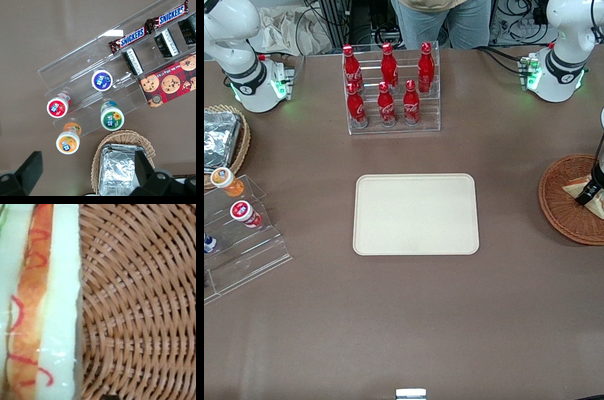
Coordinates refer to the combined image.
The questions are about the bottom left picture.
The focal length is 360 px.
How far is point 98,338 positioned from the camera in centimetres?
19.7

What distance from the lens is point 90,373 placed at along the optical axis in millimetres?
200

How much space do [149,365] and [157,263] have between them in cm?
5.5

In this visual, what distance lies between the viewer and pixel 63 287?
13.3 centimetres

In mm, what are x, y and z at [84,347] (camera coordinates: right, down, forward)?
(-7, 25, 197)

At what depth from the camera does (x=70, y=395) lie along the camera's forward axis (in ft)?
0.38

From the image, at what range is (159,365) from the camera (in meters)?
0.20

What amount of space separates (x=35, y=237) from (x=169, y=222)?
0.08 m

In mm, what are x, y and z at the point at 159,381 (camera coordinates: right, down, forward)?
(33, 44, 205)

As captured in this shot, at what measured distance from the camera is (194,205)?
187 millimetres

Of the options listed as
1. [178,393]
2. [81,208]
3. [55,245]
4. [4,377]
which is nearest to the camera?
[4,377]

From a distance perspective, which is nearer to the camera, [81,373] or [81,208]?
[81,373]

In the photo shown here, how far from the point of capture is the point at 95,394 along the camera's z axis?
0.21 meters

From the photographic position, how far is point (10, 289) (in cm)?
13.0

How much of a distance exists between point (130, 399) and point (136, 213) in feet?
0.33

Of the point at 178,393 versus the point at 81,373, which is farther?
the point at 178,393
